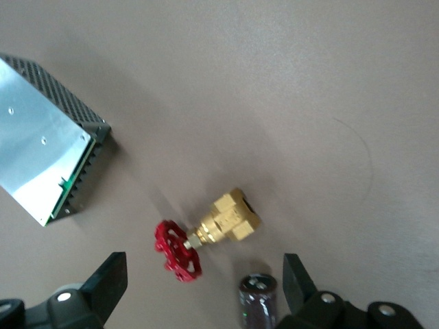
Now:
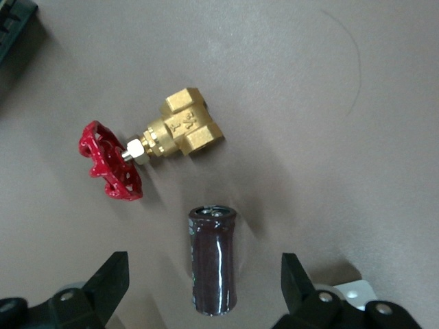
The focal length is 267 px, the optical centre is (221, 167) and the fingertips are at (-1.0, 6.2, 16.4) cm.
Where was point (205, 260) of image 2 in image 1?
[255, 324]
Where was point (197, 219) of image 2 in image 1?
[246, 293]
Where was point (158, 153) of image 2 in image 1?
[211, 242]
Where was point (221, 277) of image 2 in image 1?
out of view
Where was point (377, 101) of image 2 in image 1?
[389, 187]
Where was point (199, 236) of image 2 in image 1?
[248, 307]
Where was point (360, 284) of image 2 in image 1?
out of view
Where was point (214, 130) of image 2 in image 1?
[253, 221]
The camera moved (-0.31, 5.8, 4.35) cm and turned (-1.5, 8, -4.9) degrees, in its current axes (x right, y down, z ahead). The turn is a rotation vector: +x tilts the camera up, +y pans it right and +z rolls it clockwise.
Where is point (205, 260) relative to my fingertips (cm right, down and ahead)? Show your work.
Same point in image 1: (255, 324)
Lens distortion: small
Corrected for the turn = (255, 324) rotated by (1.5, -8, 4.9) degrees = (204, 315)
Disparity in y = 315 - 260 = 55 px
Pixels from centre = 315 - 167 = 148 px
Depth = (focal length * move down - pixels from centre * move ahead) / disparity = (267 * 5.8 - 148 * 4.35) / 55 = (1548.6 - 643.8) / 55 = 904.8 / 55 = 16.5 cm
Right of the camera = (x - centre x) * depth / focal length = (205 - 221) * 16.5 / 267 = -1.0 cm
Down from the camera = (y - centre y) * depth / focal length = (260 - 167) * 16.5 / 267 = 5.7 cm
Offset = (right, down, depth) - fingertips = (-1.0, 5.7, 16.5) - (-1.0, 6.2, 16.4) = (0.0, -0.5, 0.1) cm
Would closing now pinch that exact spot? yes
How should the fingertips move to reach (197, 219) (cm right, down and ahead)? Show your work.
Same point in image 1: (246, 293)
Lens distortion: small
Corrected for the turn = (246, 293) rotated by (1.5, -8, 4.9) degrees = (198, 285)
Disparity in y = 285 - 219 = 66 px
Pixels from centre = 285 - 167 = 118 px
Depth = (focal length * move down - pixels from centre * move ahead) / disparity = (267 * 5.8 - 118 * 4.35) / 66 = (1548.6 - 513.3) / 66 = 1035.3 / 66 = 15.7 cm
Right of the camera = (x - centre x) * depth / focal length = (197 - 221) * 15.7 / 267 = -1.4 cm
Down from the camera = (y - centre y) * depth / focal length = (219 - 167) * 15.7 / 267 = 3.1 cm
Offset = (right, down, depth) - fingertips = (-1.4, 3.1, 15.7) - (-1.0, 6.2, 16.4) = (-0.4, -3.1, -0.7) cm
Would closing now pinch that exact spot? no
